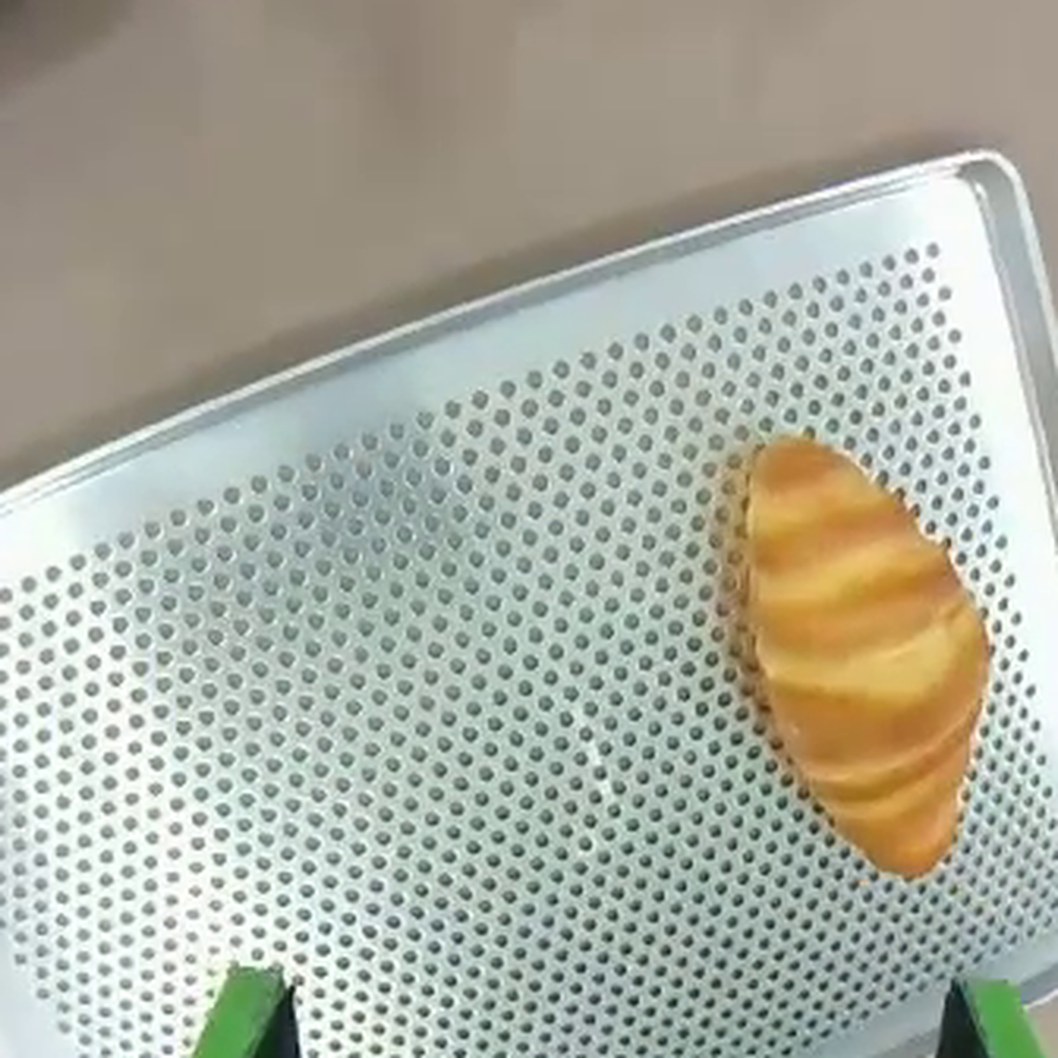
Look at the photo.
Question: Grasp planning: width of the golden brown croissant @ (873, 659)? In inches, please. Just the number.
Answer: 2.6

